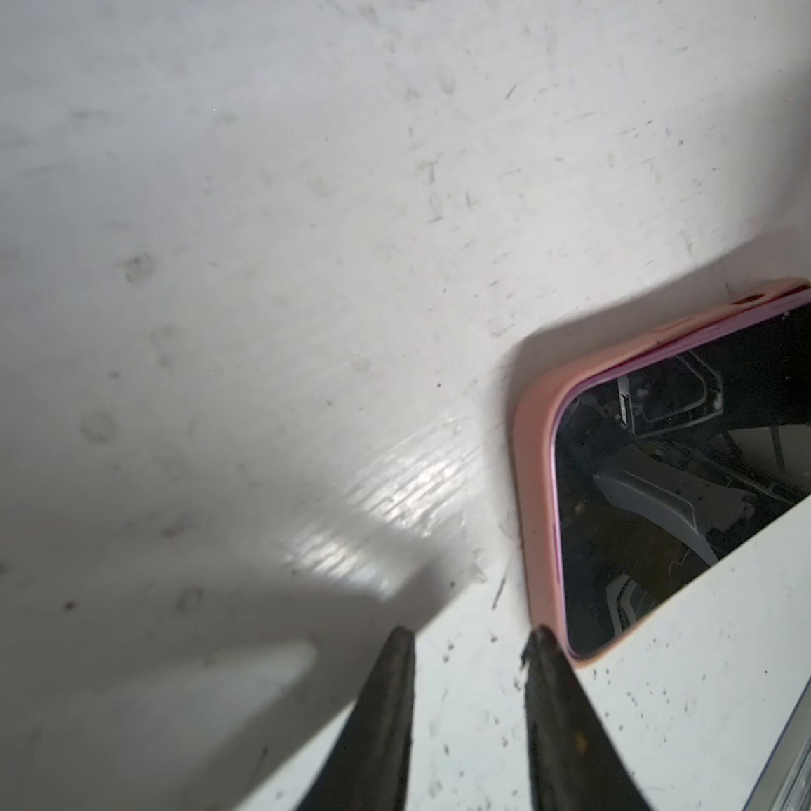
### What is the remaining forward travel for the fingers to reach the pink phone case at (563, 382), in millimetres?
31 millimetres

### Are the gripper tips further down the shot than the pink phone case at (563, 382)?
yes

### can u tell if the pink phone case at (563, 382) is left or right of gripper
right

